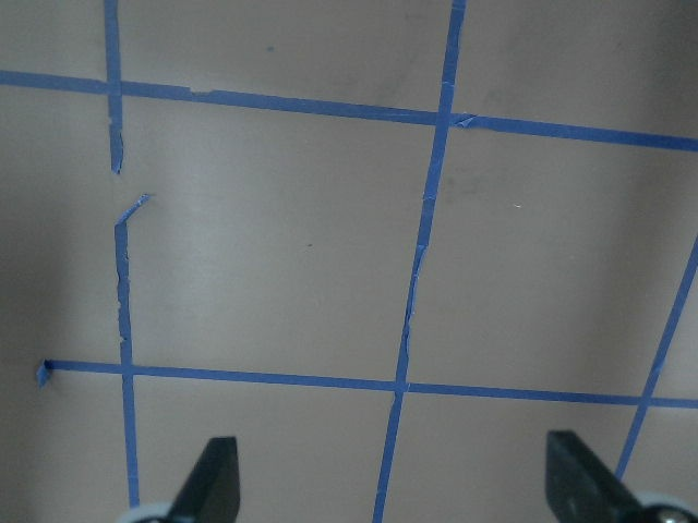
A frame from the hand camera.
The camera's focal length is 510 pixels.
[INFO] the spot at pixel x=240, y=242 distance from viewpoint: 41.0 cm
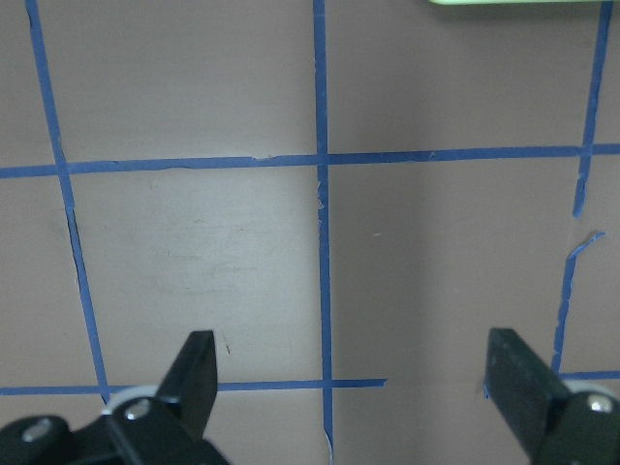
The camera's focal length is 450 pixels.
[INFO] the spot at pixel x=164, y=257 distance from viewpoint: 43.7 cm
